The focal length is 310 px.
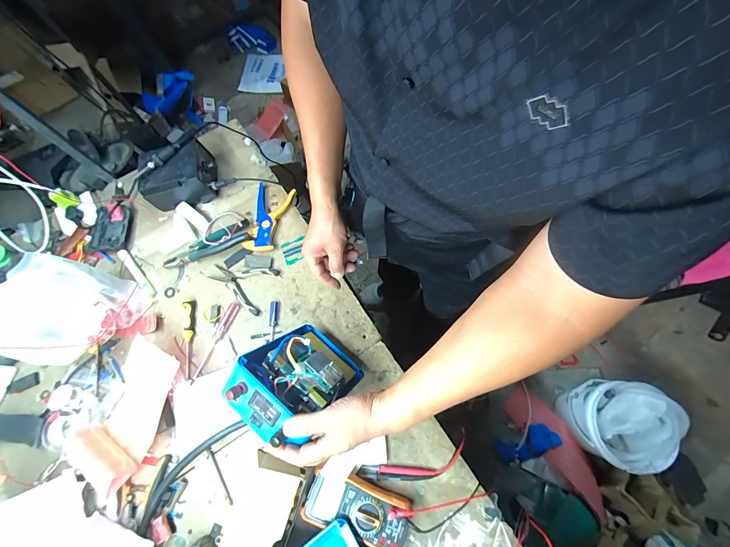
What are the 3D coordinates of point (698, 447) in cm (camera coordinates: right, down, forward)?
(126.0, 66.0, 119.1)

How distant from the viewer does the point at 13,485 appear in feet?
1.963

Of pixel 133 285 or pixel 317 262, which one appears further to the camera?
pixel 133 285

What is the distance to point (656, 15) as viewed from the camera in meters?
0.148

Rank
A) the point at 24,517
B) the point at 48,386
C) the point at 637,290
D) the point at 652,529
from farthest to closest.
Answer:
1. the point at 652,529
2. the point at 48,386
3. the point at 24,517
4. the point at 637,290

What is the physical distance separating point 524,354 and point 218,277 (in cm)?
62.6

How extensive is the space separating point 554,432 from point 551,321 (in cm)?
113.4

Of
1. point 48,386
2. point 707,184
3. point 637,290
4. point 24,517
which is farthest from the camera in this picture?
point 48,386

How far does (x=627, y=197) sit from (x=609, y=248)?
35mm

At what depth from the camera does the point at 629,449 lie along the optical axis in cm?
109.3

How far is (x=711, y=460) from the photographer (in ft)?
3.809

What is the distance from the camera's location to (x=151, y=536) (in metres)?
0.540

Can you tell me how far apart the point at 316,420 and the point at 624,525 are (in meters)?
1.323

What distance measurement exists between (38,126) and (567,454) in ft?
5.603

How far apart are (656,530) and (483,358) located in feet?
4.353

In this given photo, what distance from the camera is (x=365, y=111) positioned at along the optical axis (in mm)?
306

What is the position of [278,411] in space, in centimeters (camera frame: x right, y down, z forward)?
(-11.6, 18.5, 42.3)

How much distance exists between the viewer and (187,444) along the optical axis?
23.85 inches

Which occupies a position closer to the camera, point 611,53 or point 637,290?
point 611,53

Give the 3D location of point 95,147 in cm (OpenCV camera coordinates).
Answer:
(-72.6, -33.9, 84.7)

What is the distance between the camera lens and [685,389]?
1.268 meters

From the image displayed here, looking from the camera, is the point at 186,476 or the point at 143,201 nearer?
the point at 186,476

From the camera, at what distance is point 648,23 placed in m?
0.151
